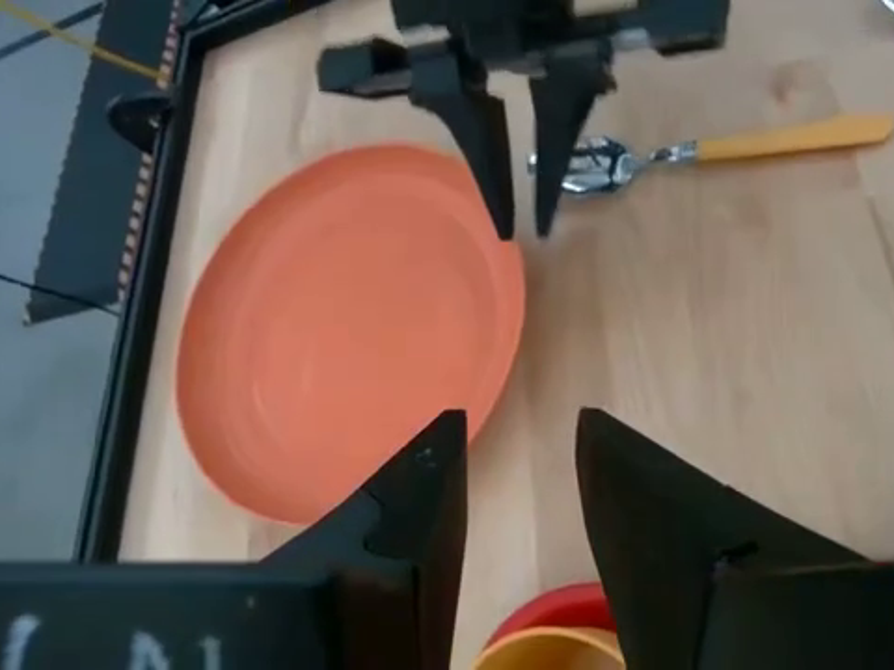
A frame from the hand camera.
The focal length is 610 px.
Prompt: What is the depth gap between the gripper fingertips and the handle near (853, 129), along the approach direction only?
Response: About 0.238 m, forward only.

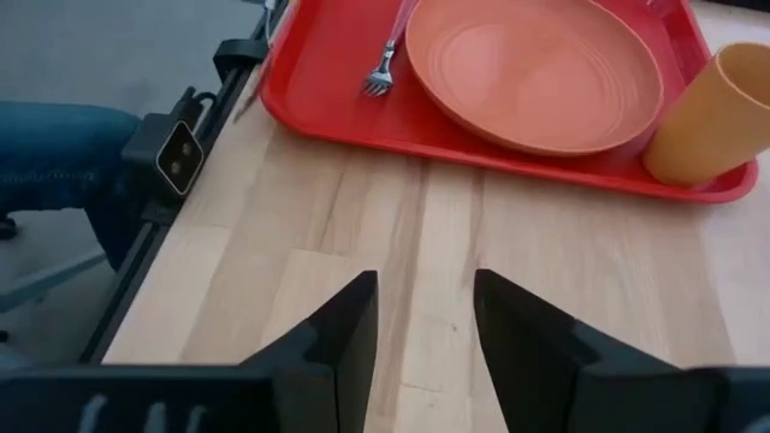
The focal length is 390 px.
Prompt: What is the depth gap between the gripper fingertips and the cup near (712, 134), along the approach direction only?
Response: About 0.192 m, forward only.

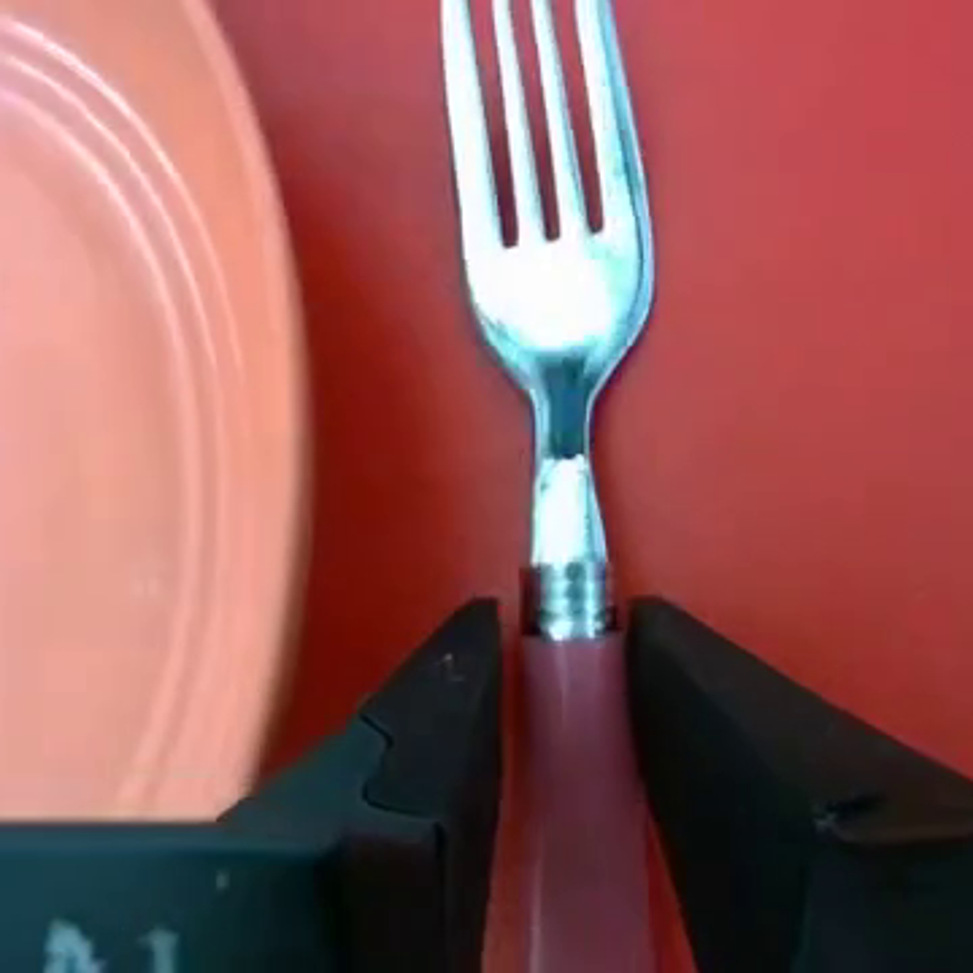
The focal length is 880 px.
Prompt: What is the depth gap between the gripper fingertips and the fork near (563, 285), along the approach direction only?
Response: About 0.020 m, forward only.

